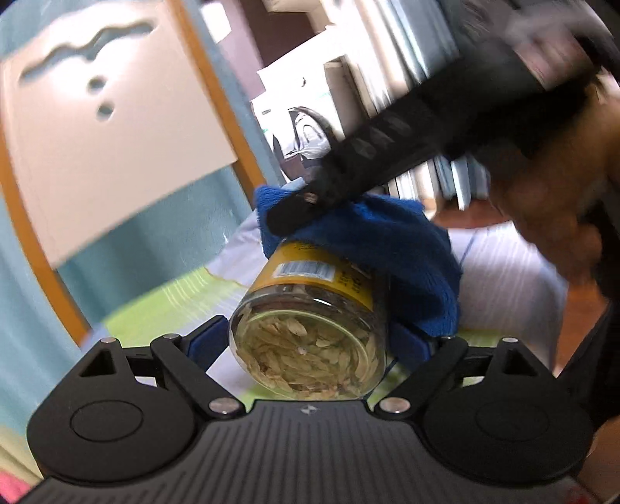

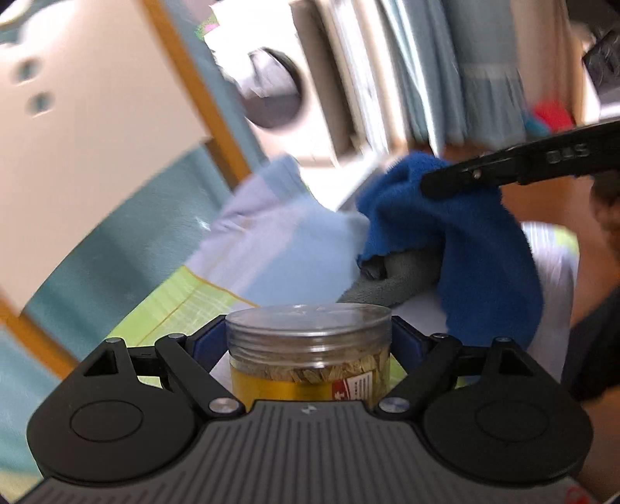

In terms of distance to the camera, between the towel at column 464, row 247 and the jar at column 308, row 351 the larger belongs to the towel.
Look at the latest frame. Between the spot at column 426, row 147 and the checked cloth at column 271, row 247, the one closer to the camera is the checked cloth at column 271, row 247.
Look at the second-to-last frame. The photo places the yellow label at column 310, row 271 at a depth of 13.1 centimetres.
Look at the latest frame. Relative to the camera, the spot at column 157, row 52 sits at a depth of 25.3 centimetres.
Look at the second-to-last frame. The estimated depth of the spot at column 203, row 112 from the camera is 39.2 centimetres.
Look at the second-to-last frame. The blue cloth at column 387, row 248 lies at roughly 14.5 centimetres from the camera.
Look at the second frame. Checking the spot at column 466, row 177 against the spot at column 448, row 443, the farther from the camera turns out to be the spot at column 466, row 177.
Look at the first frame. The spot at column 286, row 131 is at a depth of 153.6 centimetres.
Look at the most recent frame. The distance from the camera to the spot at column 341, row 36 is 98.4 centimetres.
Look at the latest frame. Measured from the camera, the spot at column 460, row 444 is 4.5 centimetres away.
